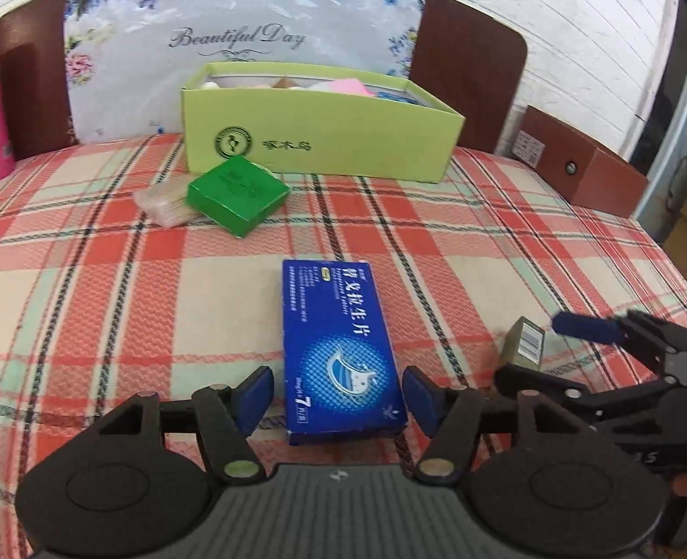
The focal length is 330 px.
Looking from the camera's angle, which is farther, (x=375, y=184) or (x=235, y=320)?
(x=375, y=184)

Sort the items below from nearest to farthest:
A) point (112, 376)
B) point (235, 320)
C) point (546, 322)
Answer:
point (112, 376)
point (235, 320)
point (546, 322)

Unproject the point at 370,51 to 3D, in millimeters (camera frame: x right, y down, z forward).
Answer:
(38, -309, 371)

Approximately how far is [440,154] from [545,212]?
0.190m

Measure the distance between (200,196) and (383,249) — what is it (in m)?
0.146

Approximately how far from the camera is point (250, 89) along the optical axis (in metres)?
0.241

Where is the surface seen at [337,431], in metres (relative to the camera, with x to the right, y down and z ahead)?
(-0.002, 0.065, 0.131)

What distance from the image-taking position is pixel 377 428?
136 millimetres

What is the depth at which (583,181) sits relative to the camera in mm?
407

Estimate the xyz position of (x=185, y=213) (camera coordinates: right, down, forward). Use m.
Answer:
(-0.123, -0.052, 0.234)

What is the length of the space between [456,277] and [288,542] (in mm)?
237

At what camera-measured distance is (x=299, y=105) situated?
0.264 metres

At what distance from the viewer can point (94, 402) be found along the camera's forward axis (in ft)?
0.418

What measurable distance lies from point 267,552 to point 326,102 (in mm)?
305

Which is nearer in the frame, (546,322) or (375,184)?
(546,322)

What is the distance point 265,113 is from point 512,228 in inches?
11.16

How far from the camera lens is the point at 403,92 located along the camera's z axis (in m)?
0.413

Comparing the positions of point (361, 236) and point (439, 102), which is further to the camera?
point (439, 102)

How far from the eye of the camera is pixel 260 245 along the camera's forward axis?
235 millimetres

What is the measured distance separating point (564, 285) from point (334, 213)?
238 millimetres

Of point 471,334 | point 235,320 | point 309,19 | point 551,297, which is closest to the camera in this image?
point 235,320

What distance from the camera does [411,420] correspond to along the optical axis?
158 mm

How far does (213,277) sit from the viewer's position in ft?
0.674
